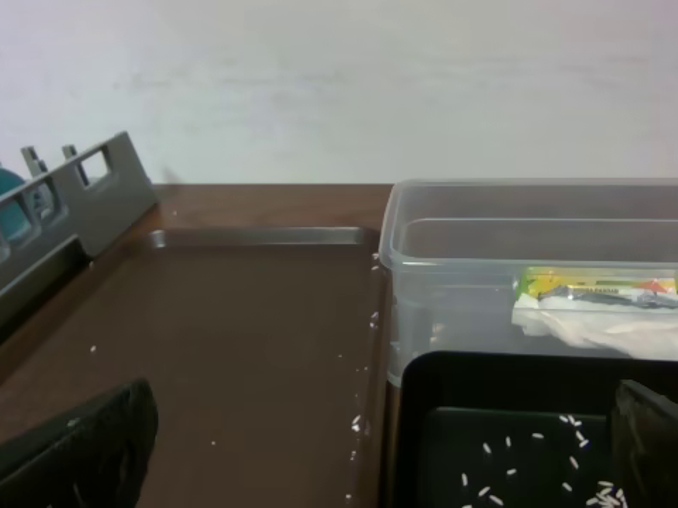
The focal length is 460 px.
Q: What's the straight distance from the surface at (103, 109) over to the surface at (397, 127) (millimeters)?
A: 405 millimeters
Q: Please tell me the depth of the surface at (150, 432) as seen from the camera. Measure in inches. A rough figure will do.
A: The depth is 4 inches.
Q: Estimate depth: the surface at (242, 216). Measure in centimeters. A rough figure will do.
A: Close to 57 centimeters.
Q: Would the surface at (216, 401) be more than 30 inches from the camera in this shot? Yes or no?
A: No.
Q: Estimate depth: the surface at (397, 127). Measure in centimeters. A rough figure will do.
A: The camera is 57 centimeters from the surface at (397, 127).
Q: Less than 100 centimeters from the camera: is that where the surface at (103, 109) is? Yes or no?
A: Yes.
